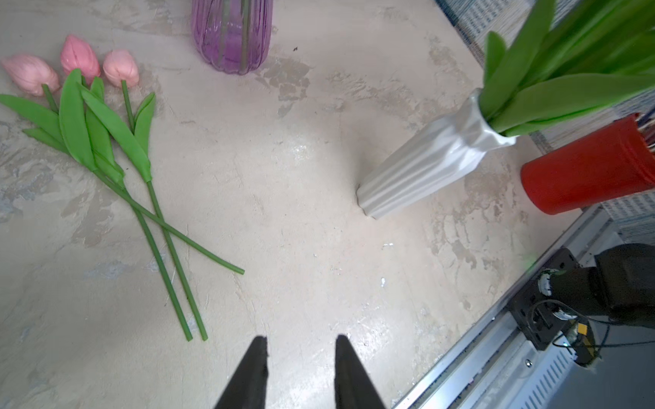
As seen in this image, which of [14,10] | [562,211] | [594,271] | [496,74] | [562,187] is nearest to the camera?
[496,74]

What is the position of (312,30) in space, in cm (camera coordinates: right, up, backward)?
(-2.8, 29.1, -45.6)

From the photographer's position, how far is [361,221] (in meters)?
0.360

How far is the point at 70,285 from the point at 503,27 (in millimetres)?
910

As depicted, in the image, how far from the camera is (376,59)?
0.495 meters

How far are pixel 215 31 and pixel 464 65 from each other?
1.788ft

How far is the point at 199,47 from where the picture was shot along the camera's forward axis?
1.088ft

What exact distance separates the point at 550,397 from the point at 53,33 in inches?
30.78

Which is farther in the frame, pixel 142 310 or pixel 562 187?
pixel 562 187

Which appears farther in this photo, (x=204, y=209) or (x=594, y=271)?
(x=594, y=271)

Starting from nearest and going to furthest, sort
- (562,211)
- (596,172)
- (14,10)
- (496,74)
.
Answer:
1. (496,74)
2. (14,10)
3. (596,172)
4. (562,211)

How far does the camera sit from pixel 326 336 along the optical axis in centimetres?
28.9

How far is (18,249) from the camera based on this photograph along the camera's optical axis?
205 mm

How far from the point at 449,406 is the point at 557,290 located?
0.244 m

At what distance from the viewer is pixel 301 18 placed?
45.6cm

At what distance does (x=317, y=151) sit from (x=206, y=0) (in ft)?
0.701

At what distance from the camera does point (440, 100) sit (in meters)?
0.531

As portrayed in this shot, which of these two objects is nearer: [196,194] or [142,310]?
[142,310]

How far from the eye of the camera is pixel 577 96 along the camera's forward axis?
162 mm

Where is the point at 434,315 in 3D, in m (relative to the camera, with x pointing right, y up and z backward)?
(0.141, -0.138, -0.356)

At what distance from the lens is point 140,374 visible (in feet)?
0.699

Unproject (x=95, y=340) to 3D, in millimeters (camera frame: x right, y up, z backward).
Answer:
(-204, -113, -207)

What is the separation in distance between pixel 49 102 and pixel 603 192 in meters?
0.767
